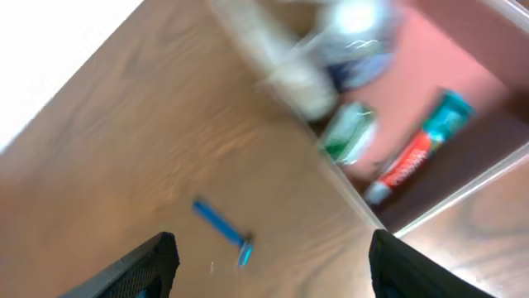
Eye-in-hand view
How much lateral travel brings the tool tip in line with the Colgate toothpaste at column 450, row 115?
Right: 7.9 in.

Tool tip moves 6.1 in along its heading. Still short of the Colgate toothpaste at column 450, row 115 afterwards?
Yes.

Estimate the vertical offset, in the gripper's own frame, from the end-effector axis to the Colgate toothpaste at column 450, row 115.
Down: 0.9 in.

